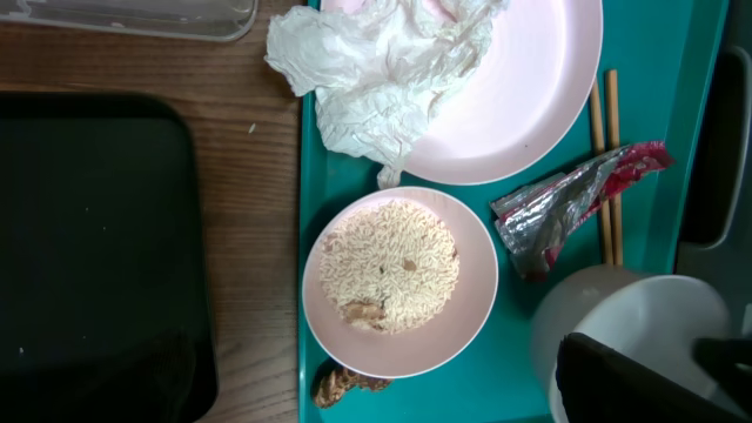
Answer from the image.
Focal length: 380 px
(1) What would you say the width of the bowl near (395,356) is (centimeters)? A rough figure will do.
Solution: 12 centimeters
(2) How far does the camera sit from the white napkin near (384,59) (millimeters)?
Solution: 228 millimeters
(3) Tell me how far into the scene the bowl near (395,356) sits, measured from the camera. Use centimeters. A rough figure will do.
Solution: 25 centimeters
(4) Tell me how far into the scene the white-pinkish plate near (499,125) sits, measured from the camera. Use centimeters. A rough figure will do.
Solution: 26 centimeters
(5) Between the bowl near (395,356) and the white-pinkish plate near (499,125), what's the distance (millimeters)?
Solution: 171 millimeters
